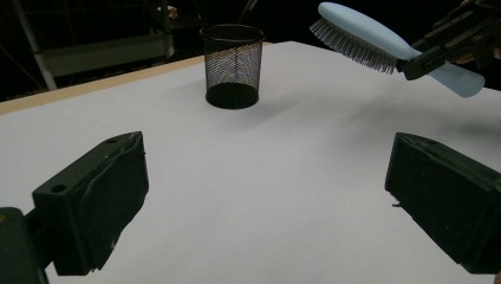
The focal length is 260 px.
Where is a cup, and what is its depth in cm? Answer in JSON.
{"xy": [223, 77], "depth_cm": 34.7}
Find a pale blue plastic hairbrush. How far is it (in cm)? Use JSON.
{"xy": [350, 32], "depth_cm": 28.3}
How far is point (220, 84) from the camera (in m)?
0.355
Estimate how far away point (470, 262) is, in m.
0.067
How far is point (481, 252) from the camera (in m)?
0.064
